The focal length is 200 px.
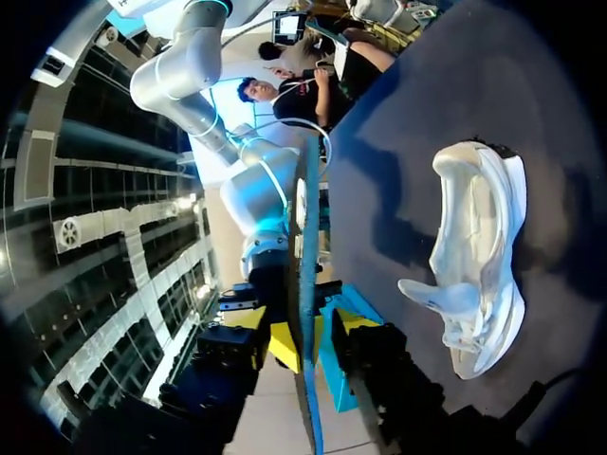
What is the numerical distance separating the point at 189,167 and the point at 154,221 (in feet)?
7.630

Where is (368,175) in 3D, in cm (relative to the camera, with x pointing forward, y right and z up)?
(54.5, 19.4, 16.4)

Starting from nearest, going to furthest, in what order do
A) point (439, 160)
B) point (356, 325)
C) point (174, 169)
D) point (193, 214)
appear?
1. point (356, 325)
2. point (439, 160)
3. point (174, 169)
4. point (193, 214)

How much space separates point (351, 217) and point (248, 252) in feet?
1.651

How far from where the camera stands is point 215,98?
129.4 centimetres

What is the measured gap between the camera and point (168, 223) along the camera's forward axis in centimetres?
501.2

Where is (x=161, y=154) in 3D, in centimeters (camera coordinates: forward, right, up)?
(436.6, -397.9, 219.4)

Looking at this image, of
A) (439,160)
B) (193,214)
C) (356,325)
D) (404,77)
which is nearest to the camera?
(356,325)

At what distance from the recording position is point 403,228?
0.400 m

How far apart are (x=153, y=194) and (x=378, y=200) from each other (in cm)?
586.2

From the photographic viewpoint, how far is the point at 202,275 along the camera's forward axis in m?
6.532

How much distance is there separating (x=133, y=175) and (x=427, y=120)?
5.602 meters

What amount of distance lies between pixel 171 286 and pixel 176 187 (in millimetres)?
3110

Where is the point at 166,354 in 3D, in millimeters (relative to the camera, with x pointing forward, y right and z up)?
(3724, -3656, -3319)

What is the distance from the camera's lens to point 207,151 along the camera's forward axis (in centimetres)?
166.8

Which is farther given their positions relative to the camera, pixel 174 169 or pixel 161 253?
pixel 174 169

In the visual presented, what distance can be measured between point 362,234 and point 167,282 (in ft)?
18.716

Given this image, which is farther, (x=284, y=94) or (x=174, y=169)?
(x=174, y=169)

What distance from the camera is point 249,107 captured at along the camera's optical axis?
144.1cm

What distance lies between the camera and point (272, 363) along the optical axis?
1.979 meters

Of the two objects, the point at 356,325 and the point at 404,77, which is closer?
the point at 356,325

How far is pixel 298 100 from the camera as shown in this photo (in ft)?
3.683

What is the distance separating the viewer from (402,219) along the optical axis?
1.315 ft
